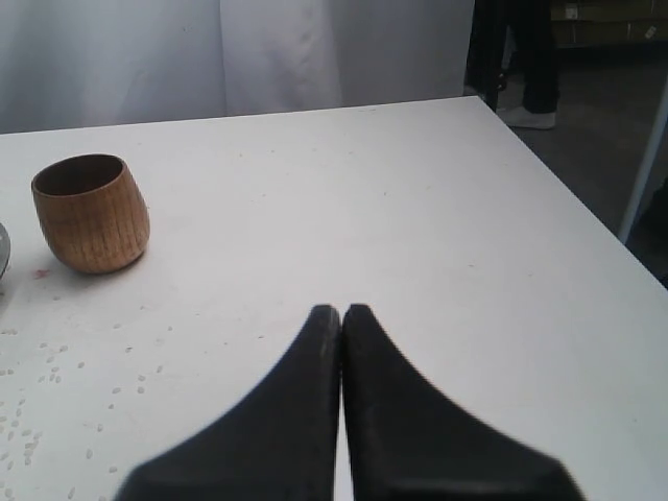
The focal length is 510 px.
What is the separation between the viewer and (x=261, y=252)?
44.0cm

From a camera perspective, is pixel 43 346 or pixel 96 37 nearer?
pixel 43 346

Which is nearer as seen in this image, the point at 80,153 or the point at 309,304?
the point at 309,304

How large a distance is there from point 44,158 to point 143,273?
26.6 centimetres

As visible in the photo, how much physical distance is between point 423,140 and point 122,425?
44.6 centimetres

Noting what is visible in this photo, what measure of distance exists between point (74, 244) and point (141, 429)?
162 millimetres

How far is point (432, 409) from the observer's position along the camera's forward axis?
0.243ft

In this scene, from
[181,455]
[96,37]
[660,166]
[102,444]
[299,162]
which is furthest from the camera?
[660,166]

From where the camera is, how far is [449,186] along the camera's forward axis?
525 mm

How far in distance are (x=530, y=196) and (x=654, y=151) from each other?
0.655 metres

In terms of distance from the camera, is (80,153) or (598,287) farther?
(80,153)

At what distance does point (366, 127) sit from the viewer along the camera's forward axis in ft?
2.130

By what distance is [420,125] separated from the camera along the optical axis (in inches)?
25.57

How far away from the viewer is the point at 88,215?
38.3 centimetres

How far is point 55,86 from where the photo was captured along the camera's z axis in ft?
2.661

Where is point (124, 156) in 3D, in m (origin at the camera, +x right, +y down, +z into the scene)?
(-0.237, -0.084, 0.589)

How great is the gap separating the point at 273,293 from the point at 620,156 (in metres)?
2.171

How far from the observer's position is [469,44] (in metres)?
0.860

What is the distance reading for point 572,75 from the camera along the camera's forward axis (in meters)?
2.958

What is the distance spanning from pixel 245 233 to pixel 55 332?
16.6cm

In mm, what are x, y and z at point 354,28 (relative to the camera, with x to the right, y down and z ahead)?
(33, -316, 814)

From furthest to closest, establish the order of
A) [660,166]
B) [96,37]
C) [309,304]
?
[660,166] → [96,37] → [309,304]

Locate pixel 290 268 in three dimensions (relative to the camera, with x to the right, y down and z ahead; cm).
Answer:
(-3.5, 3.2, 42.0)
